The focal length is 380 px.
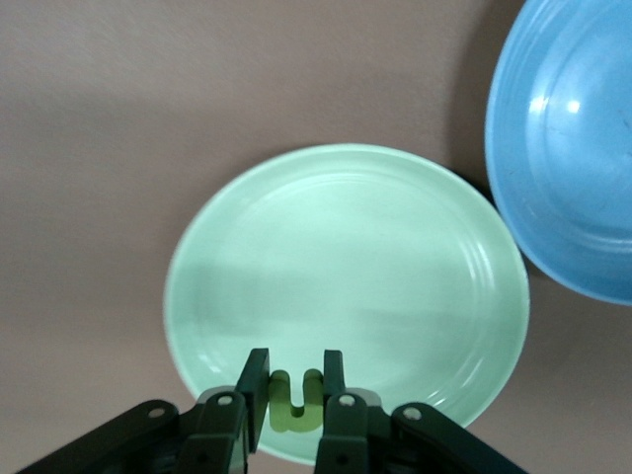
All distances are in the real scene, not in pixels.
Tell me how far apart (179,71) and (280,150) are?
0.066 m

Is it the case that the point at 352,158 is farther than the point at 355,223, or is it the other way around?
the point at 355,223

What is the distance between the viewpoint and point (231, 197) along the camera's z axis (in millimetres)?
192

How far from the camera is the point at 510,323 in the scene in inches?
8.41

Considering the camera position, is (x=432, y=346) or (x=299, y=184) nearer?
(x=299, y=184)

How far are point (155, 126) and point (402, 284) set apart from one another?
165 millimetres

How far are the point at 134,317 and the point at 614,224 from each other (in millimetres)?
291

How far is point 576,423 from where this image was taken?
26.0 centimetres

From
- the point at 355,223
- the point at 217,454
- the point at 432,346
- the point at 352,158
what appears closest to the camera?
the point at 217,454

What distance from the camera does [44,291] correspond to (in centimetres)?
23.9

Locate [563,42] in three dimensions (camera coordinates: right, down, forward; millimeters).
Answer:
(117, -95, 181)

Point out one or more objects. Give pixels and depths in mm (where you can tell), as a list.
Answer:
- pale green plate (346, 286): 228 mm
- green U-shaped letter (295, 406)

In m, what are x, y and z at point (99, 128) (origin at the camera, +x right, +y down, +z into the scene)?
(-0.121, -0.062, 0.208)

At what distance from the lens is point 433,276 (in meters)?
0.224

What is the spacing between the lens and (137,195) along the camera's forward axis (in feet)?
0.718

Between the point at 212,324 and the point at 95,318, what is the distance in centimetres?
8.0

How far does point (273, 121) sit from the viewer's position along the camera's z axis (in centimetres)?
20.5

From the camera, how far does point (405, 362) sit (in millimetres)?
243
